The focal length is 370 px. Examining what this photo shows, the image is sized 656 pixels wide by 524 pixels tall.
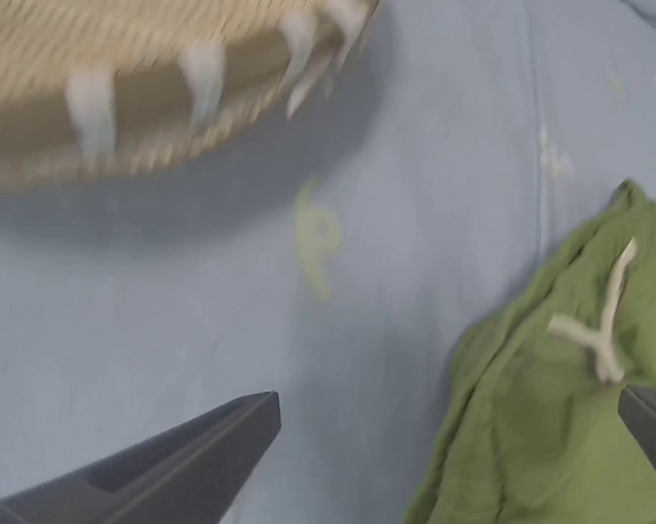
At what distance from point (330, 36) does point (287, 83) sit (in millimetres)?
19

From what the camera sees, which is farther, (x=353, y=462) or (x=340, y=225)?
(x=340, y=225)

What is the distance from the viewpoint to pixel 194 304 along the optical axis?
0.14 m

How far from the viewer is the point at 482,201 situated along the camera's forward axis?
196mm

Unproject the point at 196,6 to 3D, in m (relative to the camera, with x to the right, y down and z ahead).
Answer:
(-0.074, -0.122, 0.163)

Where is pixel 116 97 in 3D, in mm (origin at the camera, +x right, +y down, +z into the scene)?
(-44, -31, 69)

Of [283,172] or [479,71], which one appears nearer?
[283,172]

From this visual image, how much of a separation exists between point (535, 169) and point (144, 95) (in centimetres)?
23.1

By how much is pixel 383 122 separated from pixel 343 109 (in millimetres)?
23

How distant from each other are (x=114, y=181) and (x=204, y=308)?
61mm

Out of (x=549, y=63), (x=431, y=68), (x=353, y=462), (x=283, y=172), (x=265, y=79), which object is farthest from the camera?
(x=549, y=63)

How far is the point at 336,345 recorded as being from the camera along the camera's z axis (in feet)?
0.51

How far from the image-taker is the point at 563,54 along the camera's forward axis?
10.97 inches

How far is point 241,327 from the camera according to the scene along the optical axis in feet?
0.48

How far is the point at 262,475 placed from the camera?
13.3cm

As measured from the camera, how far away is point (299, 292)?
0.15m

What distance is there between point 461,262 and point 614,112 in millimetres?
292

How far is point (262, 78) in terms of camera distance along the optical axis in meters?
0.09

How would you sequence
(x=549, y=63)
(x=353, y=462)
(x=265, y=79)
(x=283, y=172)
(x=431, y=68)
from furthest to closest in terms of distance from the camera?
(x=549, y=63), (x=431, y=68), (x=283, y=172), (x=353, y=462), (x=265, y=79)

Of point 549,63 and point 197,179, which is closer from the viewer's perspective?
point 197,179

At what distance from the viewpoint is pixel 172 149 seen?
0.333 ft

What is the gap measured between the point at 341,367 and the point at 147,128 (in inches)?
4.39

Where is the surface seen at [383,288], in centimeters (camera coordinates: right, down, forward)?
(2.5, 1.2, 16.6)
